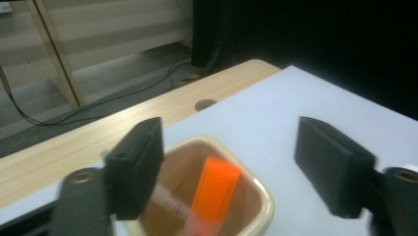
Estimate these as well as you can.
How far does the camera sit from the cup at (256, 197)?

0.132m.

Roughly how far is the cup at (256, 197) from the point at (212, 111) in the actual scene?

Roughly 0.231m in a straight line.

How far into the scene is the point at (120, 37), counting from the camera?

The camera is 1.335m from the point at (120, 37).

I'd like to know how much farther the point at (128, 23) is than the point at (212, 111) from where the camera is.

It's 0.976m deeper.

